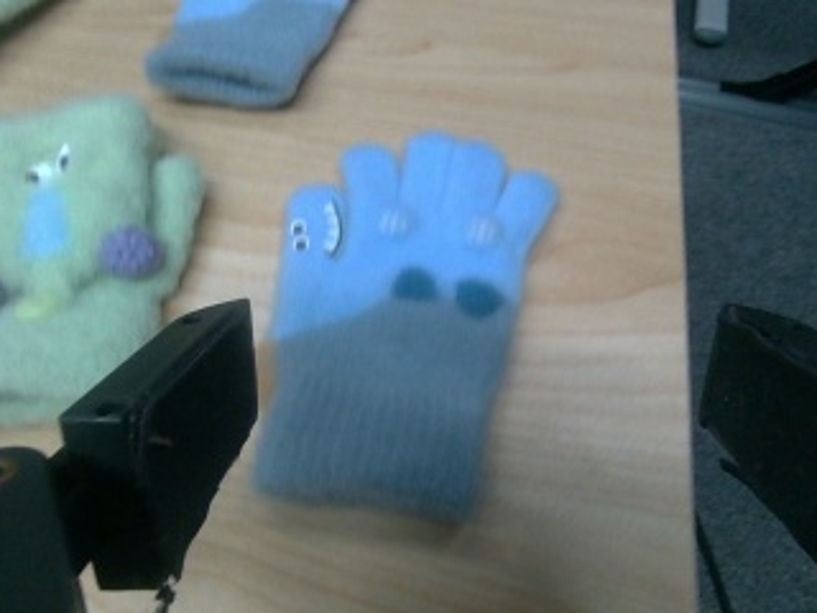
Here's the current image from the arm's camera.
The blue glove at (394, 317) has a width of 7.0 centimeters.
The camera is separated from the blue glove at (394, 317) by 15.8 centimeters.
